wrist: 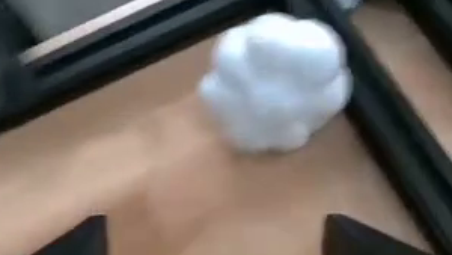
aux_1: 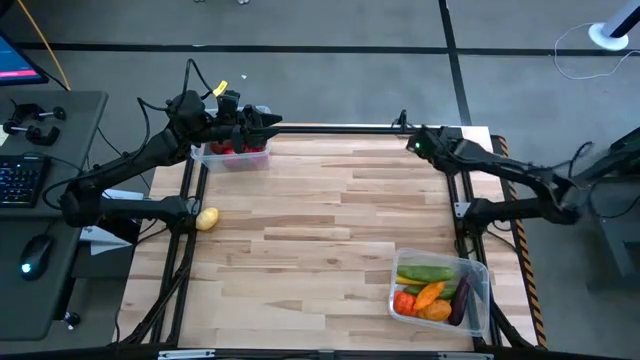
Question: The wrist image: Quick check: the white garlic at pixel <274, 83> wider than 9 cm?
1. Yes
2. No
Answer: 2

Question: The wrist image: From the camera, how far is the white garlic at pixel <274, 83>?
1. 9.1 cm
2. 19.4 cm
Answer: 2

